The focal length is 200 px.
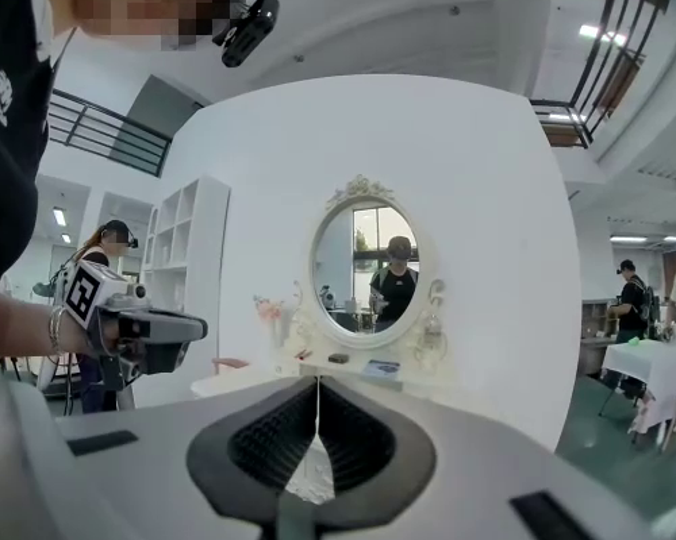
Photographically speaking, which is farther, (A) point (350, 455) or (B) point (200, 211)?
(B) point (200, 211)

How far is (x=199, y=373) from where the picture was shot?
108.5 centimetres

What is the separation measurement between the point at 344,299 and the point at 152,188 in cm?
338.0

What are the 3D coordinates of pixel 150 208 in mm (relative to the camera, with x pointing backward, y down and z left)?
(-2261, -942, 2736)

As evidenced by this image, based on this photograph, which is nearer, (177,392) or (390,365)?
(390,365)

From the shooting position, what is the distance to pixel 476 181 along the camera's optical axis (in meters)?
0.702

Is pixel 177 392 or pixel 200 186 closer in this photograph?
pixel 177 392

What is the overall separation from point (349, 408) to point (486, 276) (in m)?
0.790

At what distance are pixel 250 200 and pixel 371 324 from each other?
1.089 m

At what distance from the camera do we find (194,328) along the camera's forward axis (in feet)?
0.643

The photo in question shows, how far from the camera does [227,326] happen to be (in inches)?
47.79

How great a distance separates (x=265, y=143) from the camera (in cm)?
127.8

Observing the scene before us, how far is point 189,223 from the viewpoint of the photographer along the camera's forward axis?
115.3 centimetres

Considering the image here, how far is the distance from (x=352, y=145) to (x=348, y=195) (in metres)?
0.324

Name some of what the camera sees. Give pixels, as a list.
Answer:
- oval mirror (365, 261)

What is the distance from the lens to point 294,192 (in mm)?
1084

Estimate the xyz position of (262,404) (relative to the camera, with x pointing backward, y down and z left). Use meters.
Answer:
(-0.071, 0.056, 0.030)

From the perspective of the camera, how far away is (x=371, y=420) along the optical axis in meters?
0.065
